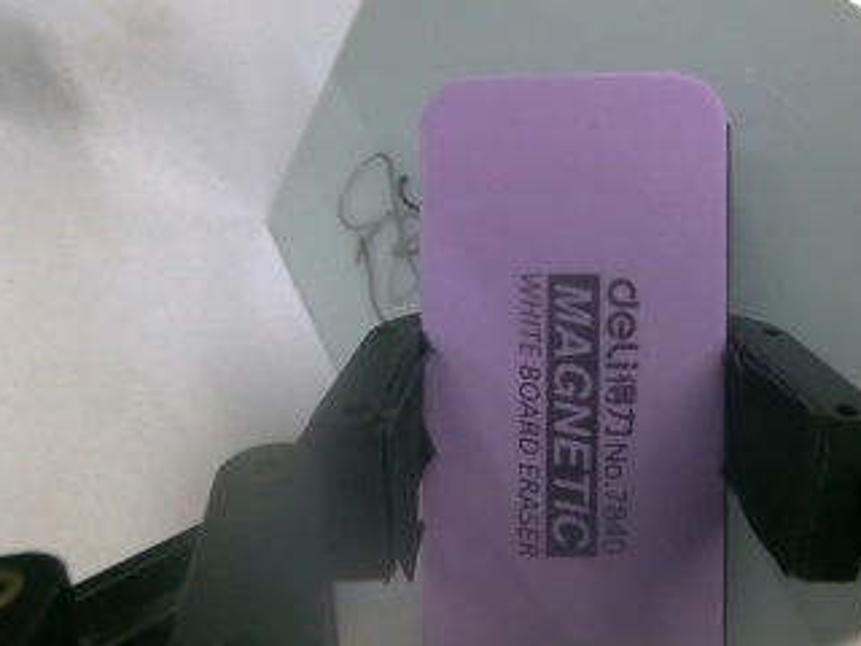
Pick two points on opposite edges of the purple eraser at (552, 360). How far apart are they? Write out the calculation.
Physical size ≈ 4.0 cm
Edges: (431, 360), (722, 360)
Size in the image = 722 - 431 = 291 px
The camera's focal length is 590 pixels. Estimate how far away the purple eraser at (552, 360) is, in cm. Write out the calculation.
Depth = focal length × physical size / size in the image = 590 × 4.0 / 291 = 8.1 cm
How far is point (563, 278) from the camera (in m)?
0.082
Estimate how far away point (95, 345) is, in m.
0.190
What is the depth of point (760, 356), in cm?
7.7
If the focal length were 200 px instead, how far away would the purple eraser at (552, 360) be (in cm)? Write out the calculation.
Depth = focal length × physical size / size in the image = 200 × 4.0 / 291 = 2.7 cm
